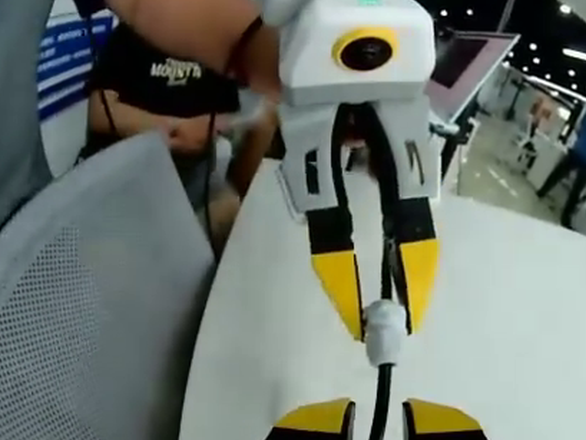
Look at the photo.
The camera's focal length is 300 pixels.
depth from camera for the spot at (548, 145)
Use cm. Around 285.2 cm.
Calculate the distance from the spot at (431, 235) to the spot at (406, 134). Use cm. About 5.6 cm, straight-line.
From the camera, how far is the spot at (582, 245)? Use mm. Roughly 551 mm from the viewpoint.
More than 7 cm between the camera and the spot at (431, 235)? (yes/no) yes
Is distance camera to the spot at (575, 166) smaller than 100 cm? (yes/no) no
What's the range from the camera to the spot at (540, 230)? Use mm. Roughly 563 mm.
